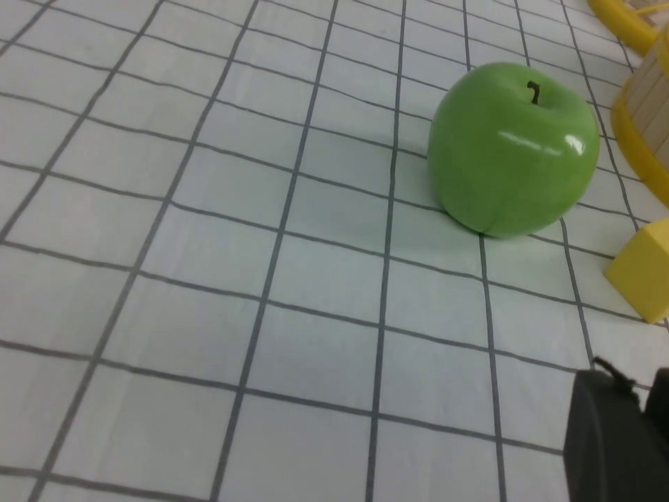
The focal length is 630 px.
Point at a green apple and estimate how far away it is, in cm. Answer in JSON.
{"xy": [513, 137], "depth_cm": 26.5}
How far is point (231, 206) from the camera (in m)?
0.271
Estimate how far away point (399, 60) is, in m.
0.404
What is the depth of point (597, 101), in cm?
45.1
